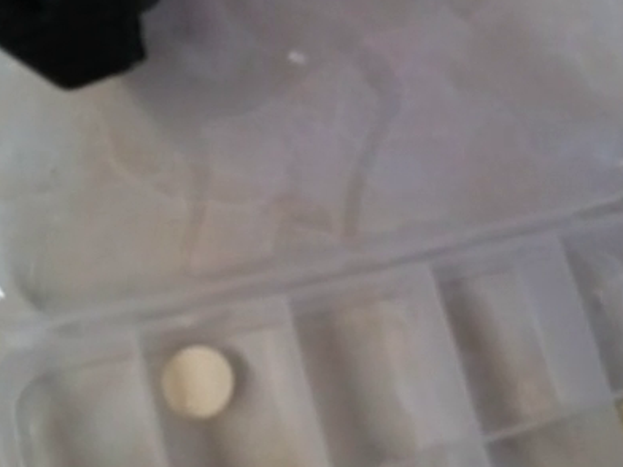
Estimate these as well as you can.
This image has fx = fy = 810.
(1) Wedging a spacer between the pill seen at [199, 382] and the lid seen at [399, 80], should it be placed just left or right of the pill seen at [199, 382] in the image?
Solution: right
(2) Would a left-to-right scan of this photo reach the lid before the pill seen at [199, 382]?
Solution: no
